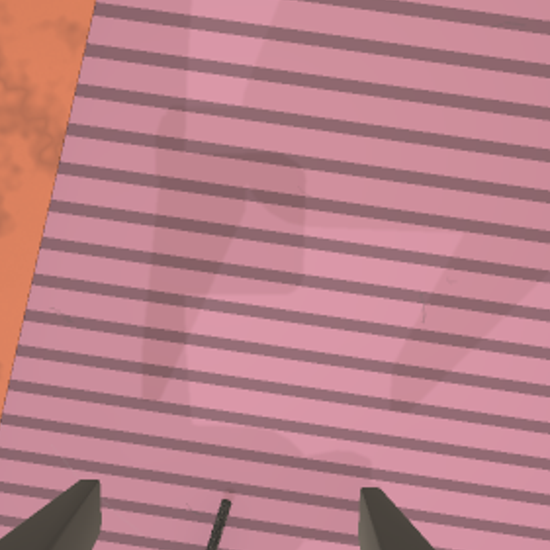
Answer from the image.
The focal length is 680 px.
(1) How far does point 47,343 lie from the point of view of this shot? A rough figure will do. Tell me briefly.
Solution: The range from the camera to point 47,343 is 18 cm.
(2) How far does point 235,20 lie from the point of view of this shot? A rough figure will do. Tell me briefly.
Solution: The range from the camera to point 235,20 is 17 cm.
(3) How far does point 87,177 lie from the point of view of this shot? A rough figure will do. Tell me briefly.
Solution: The range from the camera to point 87,177 is 17 cm.
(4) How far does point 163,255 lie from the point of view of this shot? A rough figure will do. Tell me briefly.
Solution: The range from the camera to point 163,255 is 18 cm.
